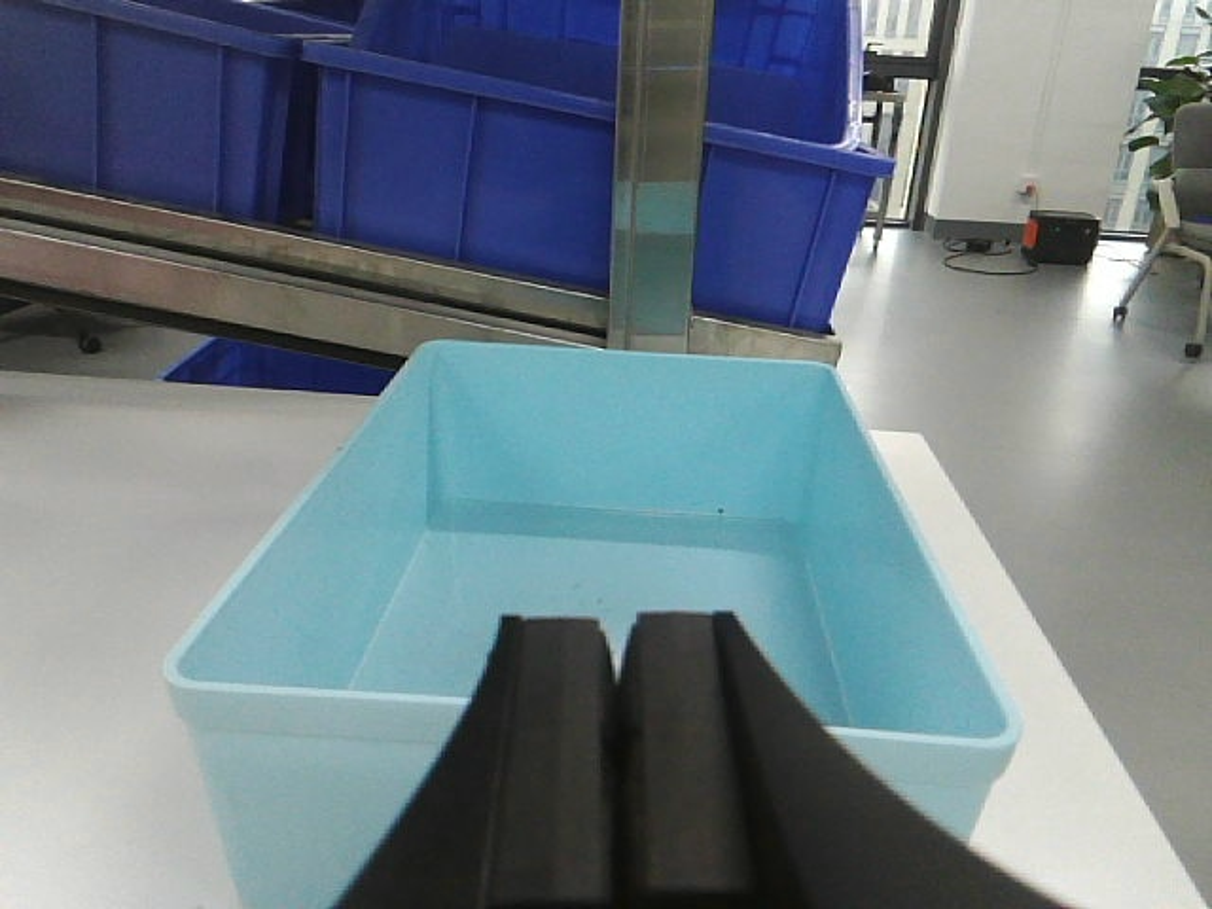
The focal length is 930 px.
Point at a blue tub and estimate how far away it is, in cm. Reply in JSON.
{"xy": [625, 438], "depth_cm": 55.9}
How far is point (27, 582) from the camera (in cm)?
49.0
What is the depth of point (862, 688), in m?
0.404
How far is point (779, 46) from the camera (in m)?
1.002
